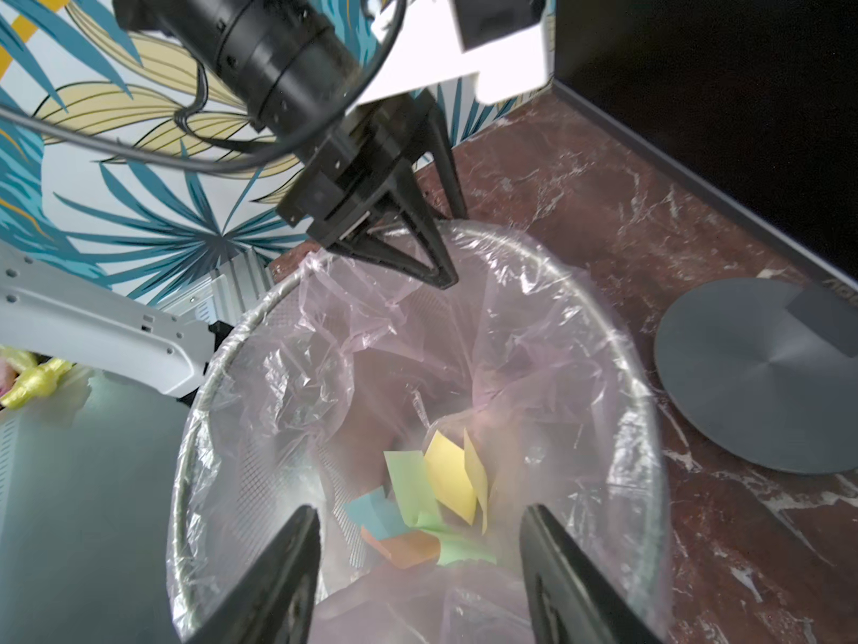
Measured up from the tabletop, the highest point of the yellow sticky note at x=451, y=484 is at 3.6 in.
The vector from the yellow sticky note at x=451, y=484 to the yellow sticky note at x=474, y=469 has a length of 1.0 in.
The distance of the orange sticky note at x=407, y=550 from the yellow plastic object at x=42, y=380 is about 29.0 in.
